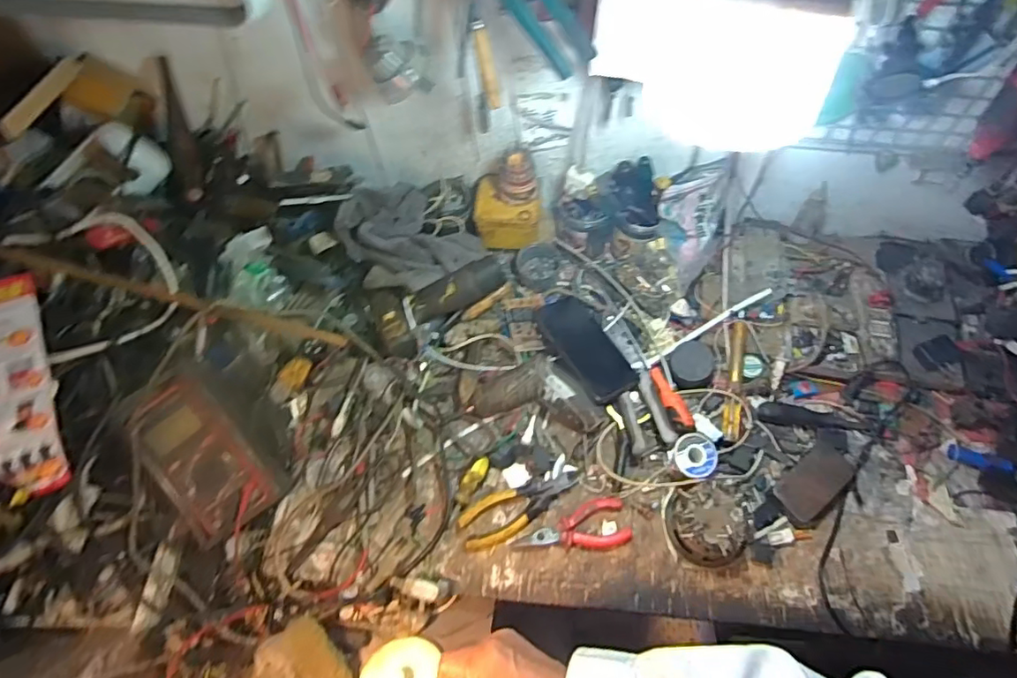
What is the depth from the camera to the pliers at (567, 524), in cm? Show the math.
Edge pixels: (508, 544), (623, 507)
Actual size parallel to the image plane ≈ 14.9 cm
Size in pixels = sqrt((623 - 508)^2 + (544 - 507)^2) = 121 px
Focal length ≈ 560 px
Depth = focal length * actual size / size in pixels = 560 * 14.9 / 121 = 69.0 cm
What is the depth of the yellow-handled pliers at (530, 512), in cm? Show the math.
Edge pixels: (458, 529), (576, 477)
Actual size parallel to the image plane ≈ 16.3 cm
Size in pixels = sqrt((576 - 458)^2 + (529 - 477)^2) = 129 px
Depth = focal length * actual size / size in pixels = 560 * 16.3 / 129 = 70.8 cm
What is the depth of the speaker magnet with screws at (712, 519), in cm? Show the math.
Edge pixels: (663, 524), (751, 524)
Actual size parallel to the image plane ≈ 10.7 cm
Size in pixels = 751 - 663 = 88 px
Depth = focal length * actual size / size in pixels = 560 * 10.7 / 88 = 68.1 cm
